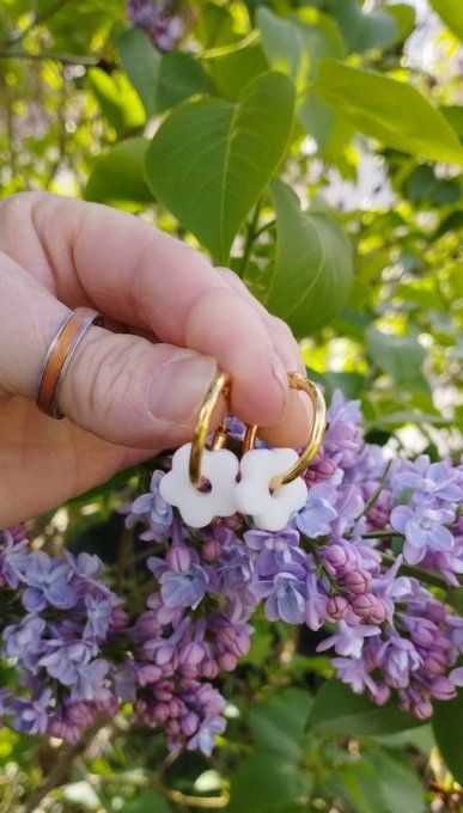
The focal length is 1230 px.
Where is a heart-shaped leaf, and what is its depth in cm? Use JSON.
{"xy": [220, 158], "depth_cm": 29.9}
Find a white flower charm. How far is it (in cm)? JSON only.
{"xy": [260, 488], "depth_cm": 22.5}
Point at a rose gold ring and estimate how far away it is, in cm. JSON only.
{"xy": [62, 358], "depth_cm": 24.6}
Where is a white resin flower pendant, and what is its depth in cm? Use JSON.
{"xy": [194, 496], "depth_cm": 22.7}
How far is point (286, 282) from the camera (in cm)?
31.0
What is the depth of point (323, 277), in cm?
31.7
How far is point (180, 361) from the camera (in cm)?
24.1
